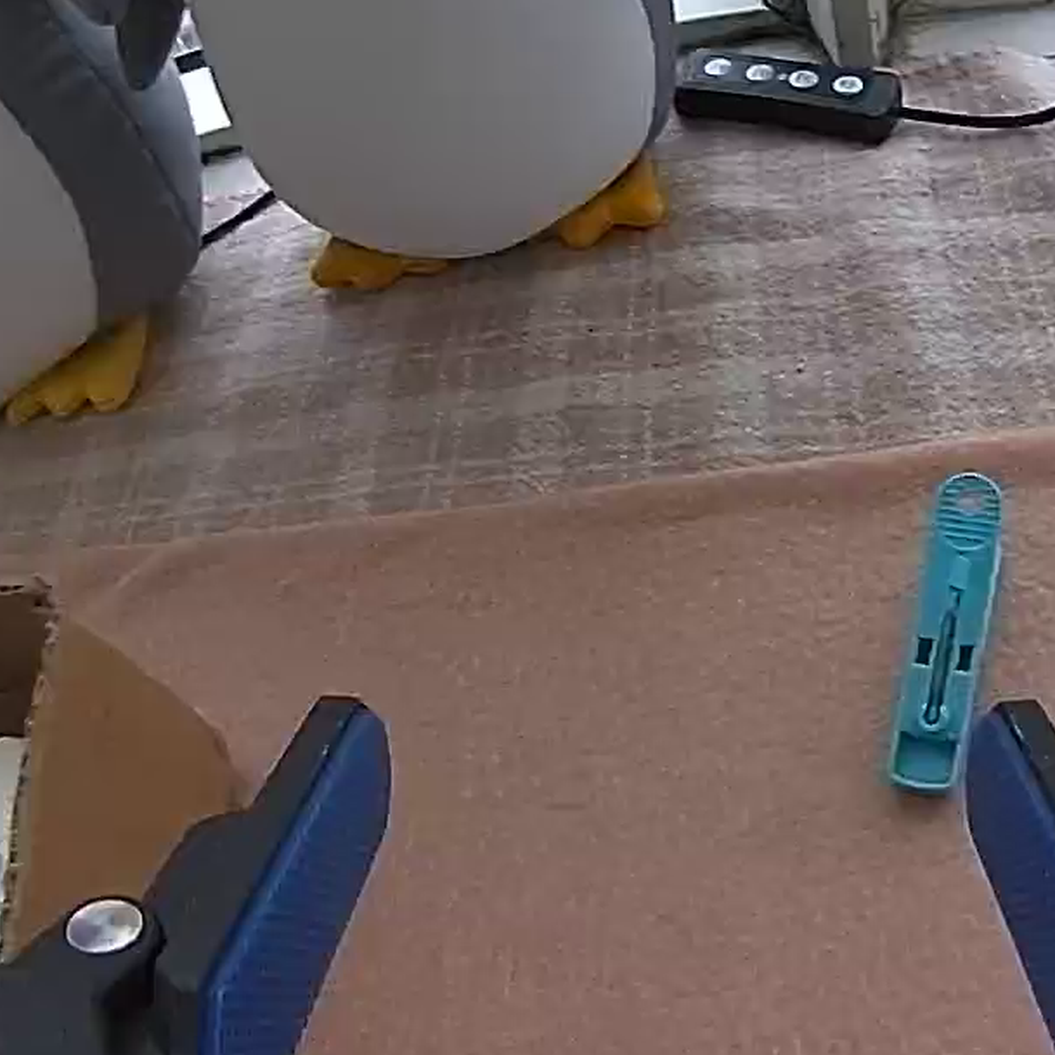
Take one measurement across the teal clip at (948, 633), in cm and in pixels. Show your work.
Real size ≈ 5.7 cm
Endpoints: (918, 792), (979, 476)
Size in pixels = √((979 - 918)² + (792 - 476)²) = 322 px
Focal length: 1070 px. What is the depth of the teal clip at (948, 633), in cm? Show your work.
Depth = focal length × real size / size in pixels = 1070 × 5.7 / 322 = 18.9 cm
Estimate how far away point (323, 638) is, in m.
0.229
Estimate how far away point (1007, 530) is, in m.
0.210
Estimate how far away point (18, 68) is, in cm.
24.6
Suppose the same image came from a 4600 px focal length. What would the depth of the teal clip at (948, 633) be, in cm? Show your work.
Depth = focal length × real size / size in pixels = 4600 × 5.7 / 322 = 81.4 cm
